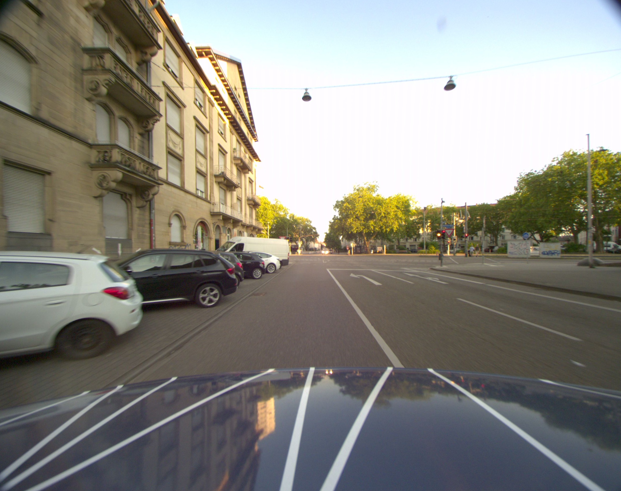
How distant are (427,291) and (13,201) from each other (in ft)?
45.3

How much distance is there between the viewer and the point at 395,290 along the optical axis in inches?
345

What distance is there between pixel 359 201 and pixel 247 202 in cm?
3678

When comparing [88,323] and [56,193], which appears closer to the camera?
[88,323]

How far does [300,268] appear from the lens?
19577 mm

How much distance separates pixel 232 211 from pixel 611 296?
84.9 feet

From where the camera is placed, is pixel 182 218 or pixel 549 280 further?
pixel 182 218

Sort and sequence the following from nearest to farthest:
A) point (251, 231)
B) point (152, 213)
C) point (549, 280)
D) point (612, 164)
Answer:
point (549, 280), point (152, 213), point (251, 231), point (612, 164)

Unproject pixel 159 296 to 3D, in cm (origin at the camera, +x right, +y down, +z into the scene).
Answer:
(-358, 122, 546)

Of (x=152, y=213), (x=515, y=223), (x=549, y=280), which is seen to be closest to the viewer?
(x=549, y=280)

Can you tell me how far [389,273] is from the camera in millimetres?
14914

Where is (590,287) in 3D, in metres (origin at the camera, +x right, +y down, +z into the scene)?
(10.35, 1.55, 8.33)

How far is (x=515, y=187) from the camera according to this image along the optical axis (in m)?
59.0

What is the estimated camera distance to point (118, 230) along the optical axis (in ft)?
36.0

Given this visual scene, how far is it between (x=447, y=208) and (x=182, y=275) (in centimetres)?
9019

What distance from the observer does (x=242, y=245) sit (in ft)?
54.4

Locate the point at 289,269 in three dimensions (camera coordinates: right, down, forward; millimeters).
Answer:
(-1676, 2018, 18832)

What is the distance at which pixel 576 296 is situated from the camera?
7.37m

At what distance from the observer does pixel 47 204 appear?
798cm

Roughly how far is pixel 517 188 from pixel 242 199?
68646mm

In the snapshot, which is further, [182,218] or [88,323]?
[182,218]

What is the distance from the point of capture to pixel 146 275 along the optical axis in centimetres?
621

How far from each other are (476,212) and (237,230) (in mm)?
79851
